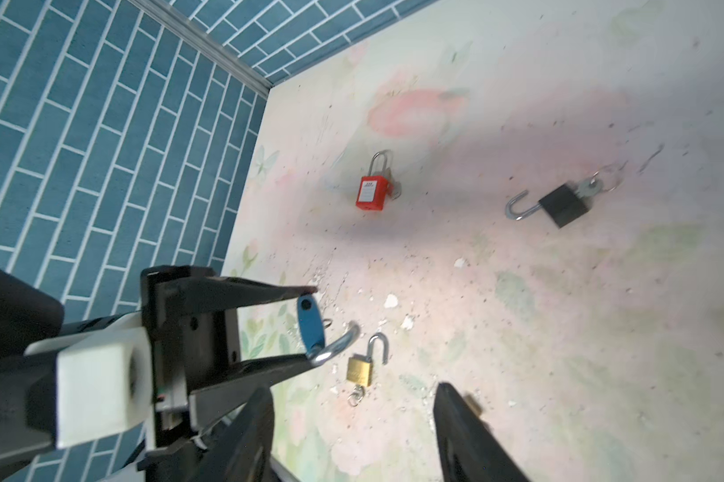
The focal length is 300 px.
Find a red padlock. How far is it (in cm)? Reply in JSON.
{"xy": [375, 186], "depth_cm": 44.0}
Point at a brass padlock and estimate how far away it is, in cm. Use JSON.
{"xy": [358, 374], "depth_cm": 38.7}
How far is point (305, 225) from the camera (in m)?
0.555
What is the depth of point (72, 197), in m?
0.565
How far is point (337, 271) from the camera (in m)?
0.472
